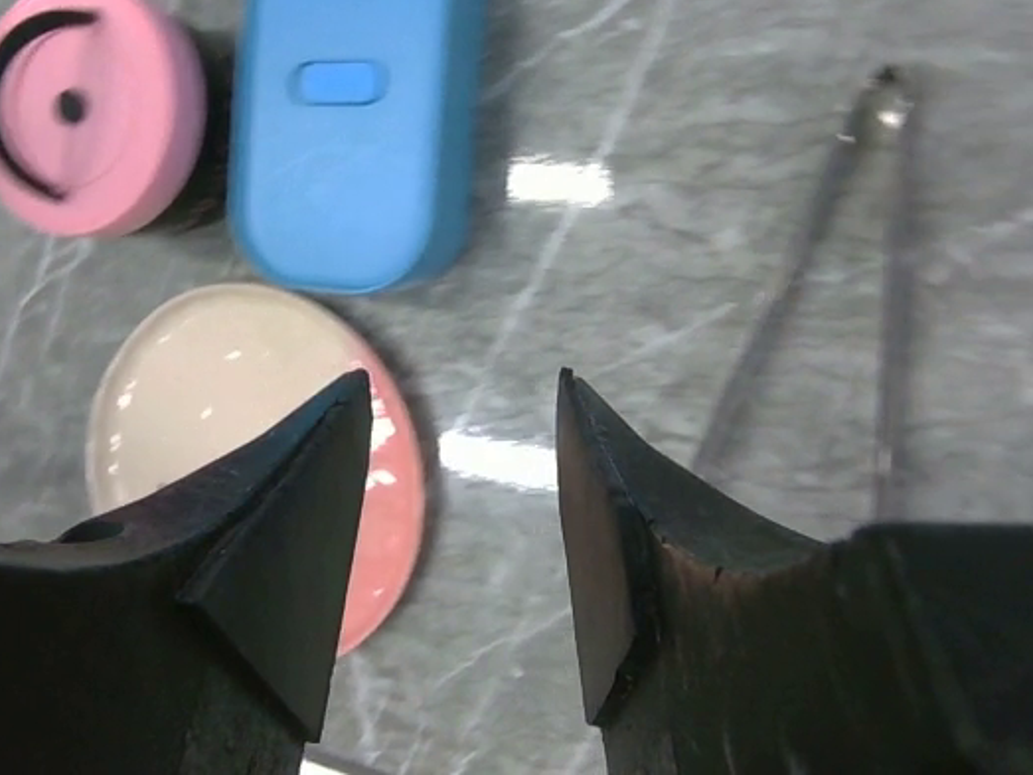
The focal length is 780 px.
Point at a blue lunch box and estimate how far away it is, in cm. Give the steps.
Location: (364, 14)
Opposite edges: (237, 68), (476, 88)
Apparent span = sqrt((476 - 237)**2 + (88 - 68)**2) = 240 px
Actual span ~ 11.2 cm
Distance from the camera = focal length * actual span / apparent span = 780 * 11.2 / 240 = 36.4 cm
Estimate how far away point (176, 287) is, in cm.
44.0
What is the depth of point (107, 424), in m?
0.444
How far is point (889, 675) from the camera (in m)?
0.033
